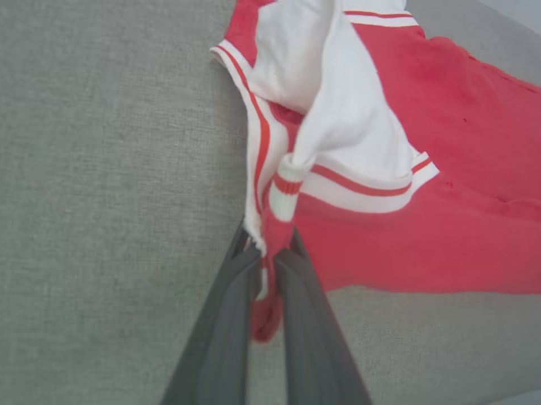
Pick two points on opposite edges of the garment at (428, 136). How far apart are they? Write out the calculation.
Actual size ≈ 24.5 cm
Edge pixels: (414, 21), (447, 292)
Apparent size = sqrt((447 - 414)^2 + (292 - 21)^2) = 273 px
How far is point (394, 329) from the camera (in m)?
0.194
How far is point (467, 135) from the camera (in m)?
0.252
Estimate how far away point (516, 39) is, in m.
0.359
